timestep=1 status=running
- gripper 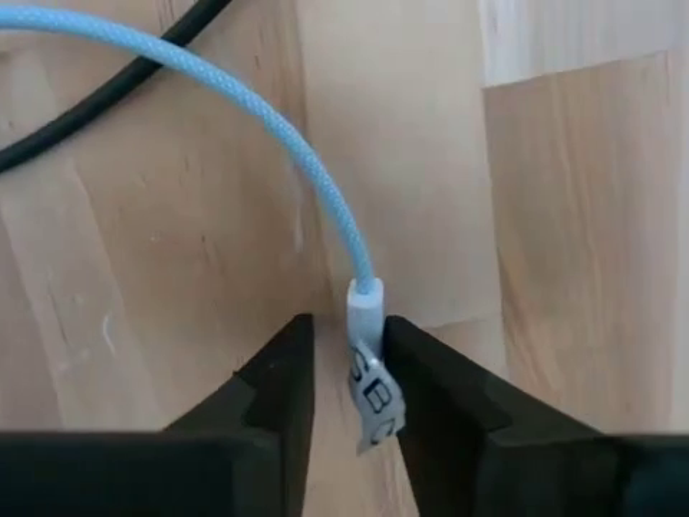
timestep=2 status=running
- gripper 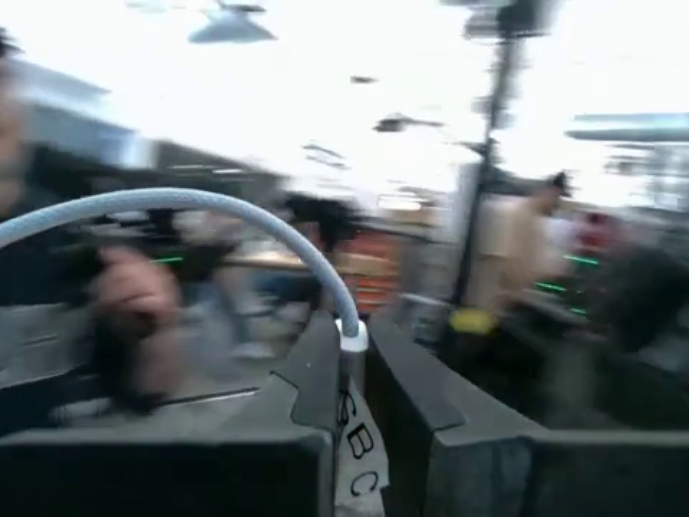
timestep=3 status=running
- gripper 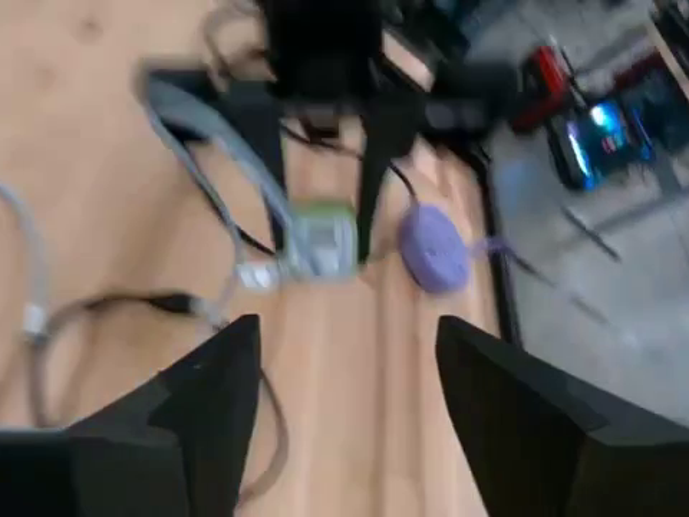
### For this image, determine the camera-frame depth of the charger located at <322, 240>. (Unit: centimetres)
Around 21.3 cm.

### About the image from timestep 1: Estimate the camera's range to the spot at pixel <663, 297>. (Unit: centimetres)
Around 12.1 cm.

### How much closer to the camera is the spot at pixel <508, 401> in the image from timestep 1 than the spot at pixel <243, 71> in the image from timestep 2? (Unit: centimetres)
356.2 cm.

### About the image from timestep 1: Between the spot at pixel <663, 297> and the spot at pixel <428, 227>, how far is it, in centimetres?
Around 6.4 cm.

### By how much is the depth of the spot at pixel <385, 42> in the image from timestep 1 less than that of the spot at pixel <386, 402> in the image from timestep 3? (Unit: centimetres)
32.9 cm.

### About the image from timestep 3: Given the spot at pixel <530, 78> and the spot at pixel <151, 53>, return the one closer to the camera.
The spot at pixel <151, 53>.

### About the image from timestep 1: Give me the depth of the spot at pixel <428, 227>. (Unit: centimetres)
Around 10.7 cm.

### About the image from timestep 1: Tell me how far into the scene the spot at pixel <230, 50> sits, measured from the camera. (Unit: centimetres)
Around 8.9 cm.

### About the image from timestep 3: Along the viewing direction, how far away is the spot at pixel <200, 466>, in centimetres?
Around 6.1 cm.

